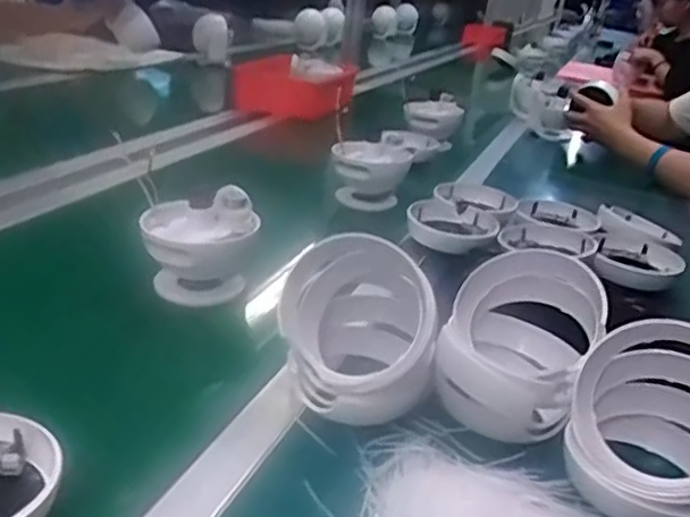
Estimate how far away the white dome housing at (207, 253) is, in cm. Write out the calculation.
Opposite edges: (138, 224), (261, 224)
Real size ≈ 12.7 cm
Apparent size = 261 − 138 = 123 px
Focal length ≈ 700 px
Distance from the camera = focal length × real size ÷ apparent size = 700 × 12.7 ÷ 123 = 72.3 cm
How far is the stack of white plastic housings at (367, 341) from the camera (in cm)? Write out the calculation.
Opposite edges: (356, 232), (356, 426)
Real size ≈ 16.1 cm
Apparent size = 426 − 232 = 194 px
Distance from the camera = focal length × real size ÷ apparent size = 700 × 16.1 ÷ 194 = 58.1 cm
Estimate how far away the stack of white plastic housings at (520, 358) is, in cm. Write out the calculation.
Opposite edges: (558, 252), (479, 433)
Real size ≈ 16.6 cm
Apparent size = √((558 − 479)² + (433 − 252)²) = 197 px
Distance from the camera = focal length × real size ÷ apparent size = 700 × 16.6 ÷ 197 = 59.0 cm
